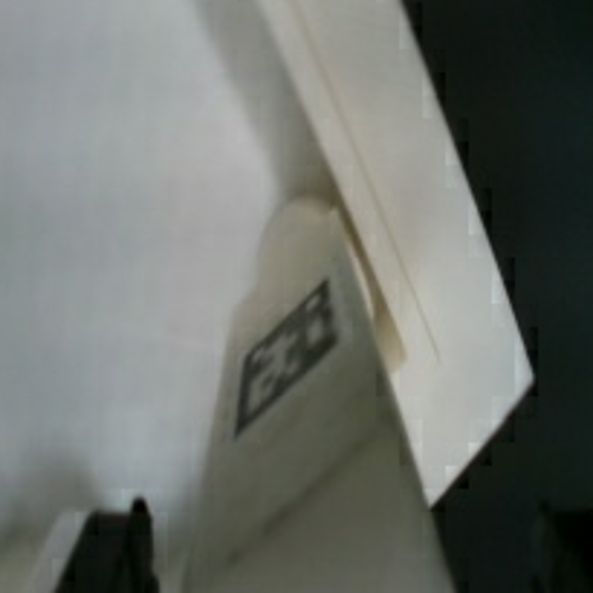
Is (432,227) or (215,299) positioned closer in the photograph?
(432,227)

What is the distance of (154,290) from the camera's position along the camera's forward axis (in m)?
0.146

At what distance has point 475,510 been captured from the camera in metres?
0.163

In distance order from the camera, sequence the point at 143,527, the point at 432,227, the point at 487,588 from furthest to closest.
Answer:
1. the point at 487,588
2. the point at 432,227
3. the point at 143,527

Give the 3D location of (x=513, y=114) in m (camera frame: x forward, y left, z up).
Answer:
(0.141, -0.068, 0.032)

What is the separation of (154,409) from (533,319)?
5.03 inches

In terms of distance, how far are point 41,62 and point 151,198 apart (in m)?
0.036

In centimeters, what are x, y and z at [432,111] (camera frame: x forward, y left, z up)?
(11.4, -3.4, 2.6)

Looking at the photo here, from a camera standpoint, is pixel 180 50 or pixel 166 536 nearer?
pixel 180 50

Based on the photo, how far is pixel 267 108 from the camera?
0.138m

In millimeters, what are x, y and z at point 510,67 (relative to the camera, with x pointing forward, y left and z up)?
(139, -66, 40)

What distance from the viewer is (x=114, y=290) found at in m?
0.145

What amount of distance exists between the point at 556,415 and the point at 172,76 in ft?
0.470

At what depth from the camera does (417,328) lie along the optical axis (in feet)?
0.401

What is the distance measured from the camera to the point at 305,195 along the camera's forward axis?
142 millimetres

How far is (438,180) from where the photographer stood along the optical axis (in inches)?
4.60

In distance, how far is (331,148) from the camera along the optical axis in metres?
0.115

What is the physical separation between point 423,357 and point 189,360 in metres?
0.074

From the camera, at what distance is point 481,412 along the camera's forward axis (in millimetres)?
127

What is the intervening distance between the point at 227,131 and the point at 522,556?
0.446 ft

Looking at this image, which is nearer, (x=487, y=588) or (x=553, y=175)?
(x=553, y=175)

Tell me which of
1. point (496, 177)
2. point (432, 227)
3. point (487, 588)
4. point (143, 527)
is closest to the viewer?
point (143, 527)

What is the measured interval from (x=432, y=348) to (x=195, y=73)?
8.1 cm
